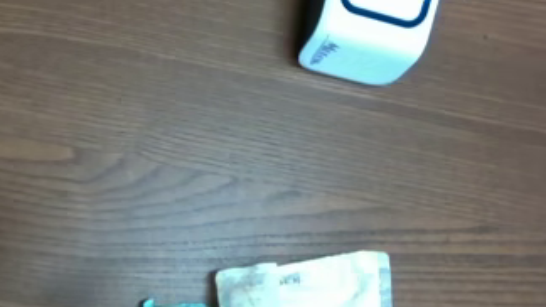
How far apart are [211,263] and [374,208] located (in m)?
0.151

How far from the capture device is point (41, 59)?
1.373ft

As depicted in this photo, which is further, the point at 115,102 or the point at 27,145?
the point at 115,102

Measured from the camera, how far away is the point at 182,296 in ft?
1.358

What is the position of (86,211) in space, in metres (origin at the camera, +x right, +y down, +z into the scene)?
(-0.143, 0.044, 0.404)

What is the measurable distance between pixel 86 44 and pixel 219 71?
0.367 feet

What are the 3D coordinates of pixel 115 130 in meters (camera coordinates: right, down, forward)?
(-0.126, -0.019, 0.426)

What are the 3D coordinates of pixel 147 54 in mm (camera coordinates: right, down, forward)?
(-104, -81, 450)

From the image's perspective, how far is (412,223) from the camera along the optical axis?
49.5 centimetres

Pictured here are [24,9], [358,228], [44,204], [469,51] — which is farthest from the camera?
[469,51]

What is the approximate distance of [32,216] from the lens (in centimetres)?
38.9

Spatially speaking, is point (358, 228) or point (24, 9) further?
point (358, 228)

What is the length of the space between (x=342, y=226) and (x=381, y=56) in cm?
14.1

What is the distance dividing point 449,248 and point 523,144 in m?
0.128

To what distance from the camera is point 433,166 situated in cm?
51.4

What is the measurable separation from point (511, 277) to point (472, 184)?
0.288 feet

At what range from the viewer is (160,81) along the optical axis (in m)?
0.448

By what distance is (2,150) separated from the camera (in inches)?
15.46

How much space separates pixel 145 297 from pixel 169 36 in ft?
0.707

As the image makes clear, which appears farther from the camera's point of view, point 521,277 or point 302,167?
point 521,277

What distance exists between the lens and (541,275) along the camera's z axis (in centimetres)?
52.5

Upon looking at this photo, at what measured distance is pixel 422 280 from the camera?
48.5 centimetres

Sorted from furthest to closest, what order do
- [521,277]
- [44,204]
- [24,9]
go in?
1. [521,277]
2. [24,9]
3. [44,204]
